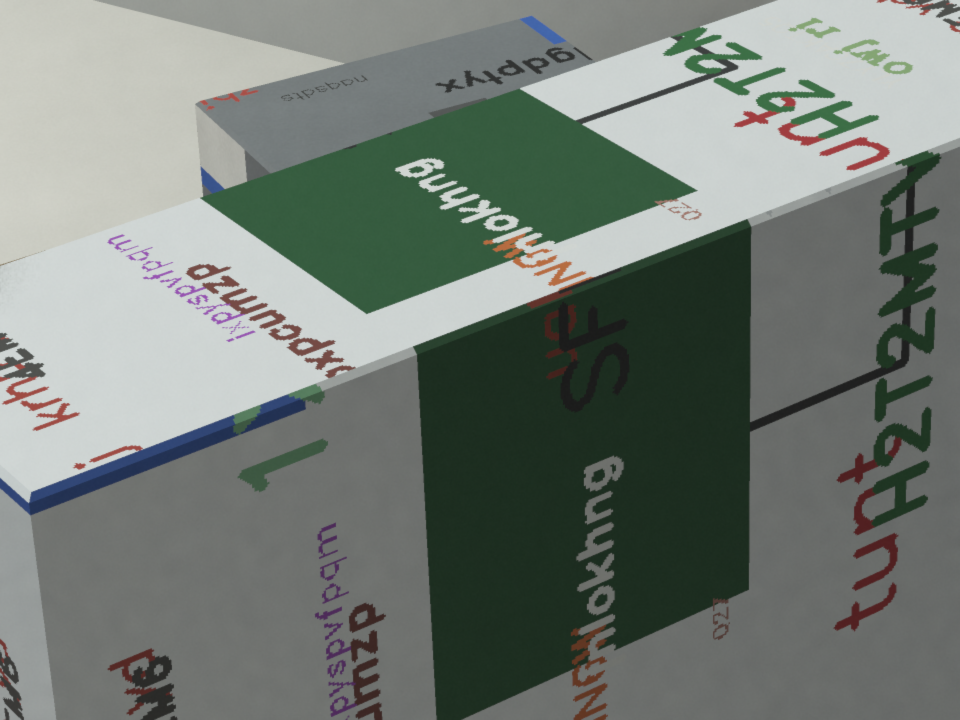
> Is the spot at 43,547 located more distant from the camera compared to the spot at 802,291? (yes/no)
No.
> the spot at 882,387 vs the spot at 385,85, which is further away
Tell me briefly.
Farther: the spot at 385,85
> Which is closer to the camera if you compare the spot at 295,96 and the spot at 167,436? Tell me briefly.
The nearer one is the spot at 167,436.
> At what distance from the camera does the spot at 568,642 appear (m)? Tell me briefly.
Looks like 0.427 metres.
